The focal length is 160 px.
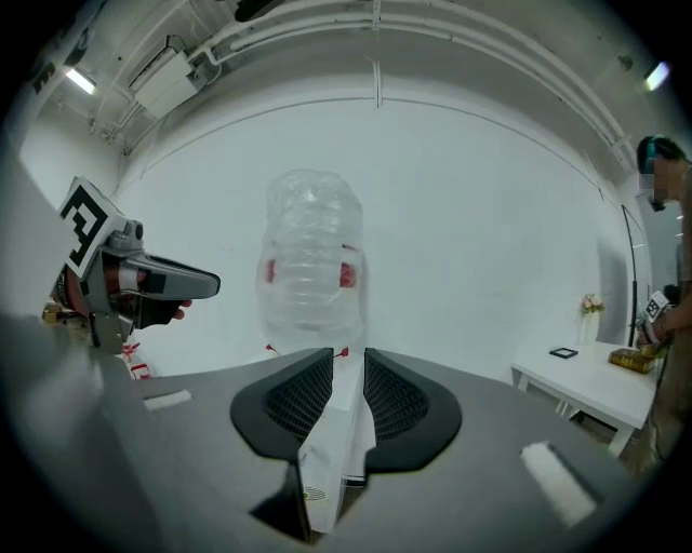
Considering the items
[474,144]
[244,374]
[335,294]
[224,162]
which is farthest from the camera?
[224,162]

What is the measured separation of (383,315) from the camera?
551 millimetres

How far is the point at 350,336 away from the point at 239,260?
1.868 feet

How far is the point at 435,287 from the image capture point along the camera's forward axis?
0.543 m

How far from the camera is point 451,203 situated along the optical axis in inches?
22.38

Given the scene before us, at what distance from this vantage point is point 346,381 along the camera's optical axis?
0.329 metres

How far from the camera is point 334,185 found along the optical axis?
35.3 cm

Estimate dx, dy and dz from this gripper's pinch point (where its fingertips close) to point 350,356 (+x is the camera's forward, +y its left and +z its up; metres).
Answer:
(0.302, -0.020, -0.179)

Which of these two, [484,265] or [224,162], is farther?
[224,162]

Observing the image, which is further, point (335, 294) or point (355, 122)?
point (355, 122)

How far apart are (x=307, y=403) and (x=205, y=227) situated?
972 millimetres

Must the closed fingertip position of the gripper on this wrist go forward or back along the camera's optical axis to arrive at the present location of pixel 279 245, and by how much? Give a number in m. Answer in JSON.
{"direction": "forward", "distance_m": 0.240}

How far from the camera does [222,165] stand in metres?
0.723

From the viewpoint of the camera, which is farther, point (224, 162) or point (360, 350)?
point (224, 162)

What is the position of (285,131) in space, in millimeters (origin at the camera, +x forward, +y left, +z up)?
(697, 324, 756)

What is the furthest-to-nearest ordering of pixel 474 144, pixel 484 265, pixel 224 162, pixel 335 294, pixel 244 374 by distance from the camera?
1. pixel 224 162
2. pixel 474 144
3. pixel 484 265
4. pixel 335 294
5. pixel 244 374

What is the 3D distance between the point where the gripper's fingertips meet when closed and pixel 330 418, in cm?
26.2

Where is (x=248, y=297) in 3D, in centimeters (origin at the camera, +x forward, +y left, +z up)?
(61.1, 40.2, -11.1)

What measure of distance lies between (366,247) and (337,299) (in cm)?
29.2

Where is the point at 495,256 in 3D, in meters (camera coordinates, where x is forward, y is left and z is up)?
(0.527, -0.609, 0.058)

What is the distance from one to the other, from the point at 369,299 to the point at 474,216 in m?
0.550

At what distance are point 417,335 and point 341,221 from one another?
0.464 meters

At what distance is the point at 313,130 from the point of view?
677mm

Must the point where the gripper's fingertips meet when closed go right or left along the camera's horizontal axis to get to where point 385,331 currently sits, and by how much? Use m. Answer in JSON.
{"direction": "right", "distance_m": 0.145}

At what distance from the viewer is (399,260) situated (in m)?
0.566

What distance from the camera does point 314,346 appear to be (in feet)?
1.158

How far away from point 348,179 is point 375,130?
33.5 cm
